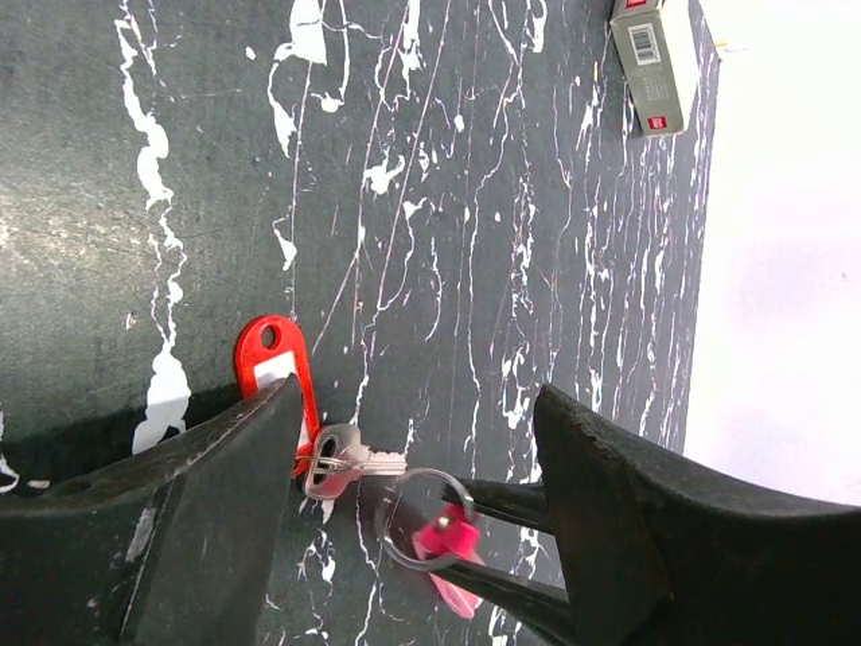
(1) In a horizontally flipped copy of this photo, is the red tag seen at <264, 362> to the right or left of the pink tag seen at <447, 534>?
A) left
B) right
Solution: B) right
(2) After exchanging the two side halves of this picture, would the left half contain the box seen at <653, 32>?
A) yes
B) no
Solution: A) yes
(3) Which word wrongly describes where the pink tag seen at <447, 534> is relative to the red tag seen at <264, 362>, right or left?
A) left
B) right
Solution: A) left
